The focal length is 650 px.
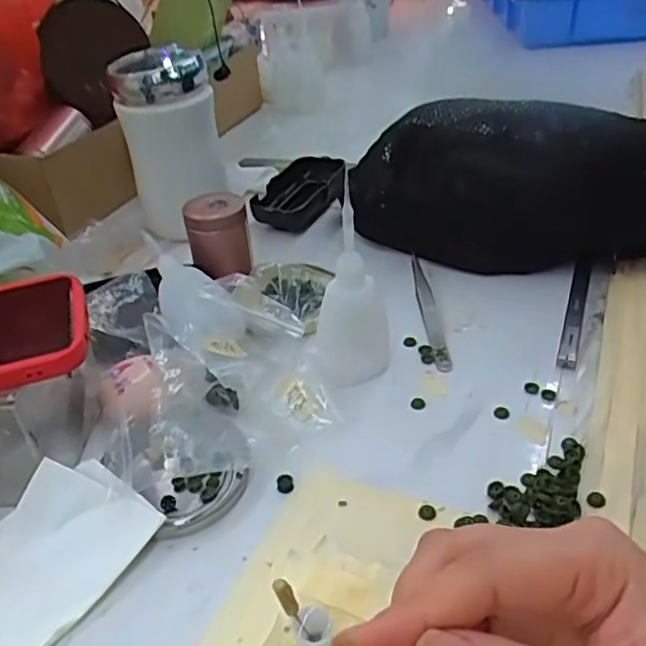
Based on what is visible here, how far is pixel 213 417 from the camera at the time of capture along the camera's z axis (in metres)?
0.37

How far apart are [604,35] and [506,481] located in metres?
0.86

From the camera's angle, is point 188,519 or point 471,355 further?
point 471,355

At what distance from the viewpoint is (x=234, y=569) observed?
30.3 centimetres

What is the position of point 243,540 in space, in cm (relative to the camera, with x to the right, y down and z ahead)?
(-3.8, 10.4, 31.3)

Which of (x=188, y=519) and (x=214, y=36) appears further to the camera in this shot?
(x=214, y=36)

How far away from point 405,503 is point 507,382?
0.11m

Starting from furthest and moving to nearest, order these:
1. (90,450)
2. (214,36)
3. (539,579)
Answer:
(214,36), (90,450), (539,579)

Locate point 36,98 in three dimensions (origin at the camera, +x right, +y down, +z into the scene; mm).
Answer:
(-243, -190, 554)

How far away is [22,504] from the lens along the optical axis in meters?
0.31

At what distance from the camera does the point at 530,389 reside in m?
0.38

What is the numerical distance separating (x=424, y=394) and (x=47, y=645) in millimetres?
228

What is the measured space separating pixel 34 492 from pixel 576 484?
265 mm

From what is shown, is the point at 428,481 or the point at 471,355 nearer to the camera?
the point at 428,481

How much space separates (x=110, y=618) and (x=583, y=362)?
0.29 m

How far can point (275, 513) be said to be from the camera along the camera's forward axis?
12.74 inches

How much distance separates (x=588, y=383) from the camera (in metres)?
0.38

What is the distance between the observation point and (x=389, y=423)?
370 mm

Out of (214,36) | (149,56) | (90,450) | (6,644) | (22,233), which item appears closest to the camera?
(6,644)

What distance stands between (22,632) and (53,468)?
0.07 m

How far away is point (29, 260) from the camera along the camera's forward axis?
1.411 feet

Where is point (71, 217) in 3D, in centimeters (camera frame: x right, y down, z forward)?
(-21.9, -9.2, 57.0)

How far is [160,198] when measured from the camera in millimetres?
542
